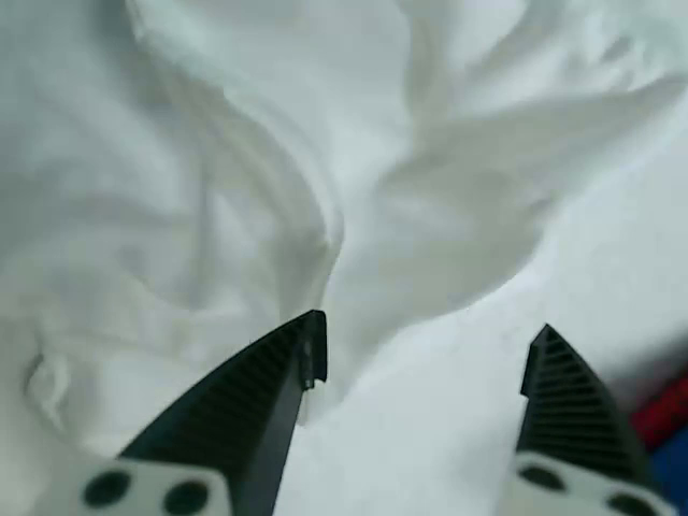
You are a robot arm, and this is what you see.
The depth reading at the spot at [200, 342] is 18.3 cm.
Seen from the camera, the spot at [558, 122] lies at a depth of 15.7 cm.
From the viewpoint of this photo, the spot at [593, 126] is 15.8 cm away.
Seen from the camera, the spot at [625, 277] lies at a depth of 17.7 cm.
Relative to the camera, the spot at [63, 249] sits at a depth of 16.8 cm.
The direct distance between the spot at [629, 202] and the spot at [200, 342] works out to 16.1 cm.
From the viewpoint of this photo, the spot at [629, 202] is 16.7 cm away.
